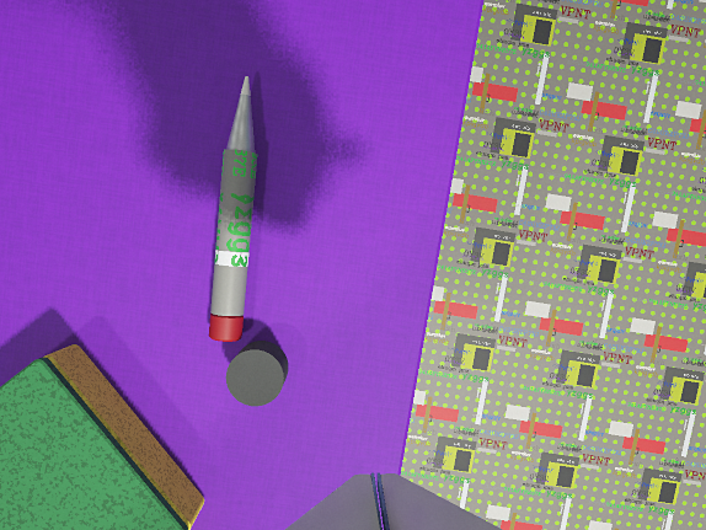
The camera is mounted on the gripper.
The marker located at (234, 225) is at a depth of 242 millimeters.
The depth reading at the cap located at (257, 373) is 242 millimeters.
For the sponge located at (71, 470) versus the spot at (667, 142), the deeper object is the spot at (667, 142).
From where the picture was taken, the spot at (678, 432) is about 1090 millimeters away.
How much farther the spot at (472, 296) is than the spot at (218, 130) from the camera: 809 millimeters.
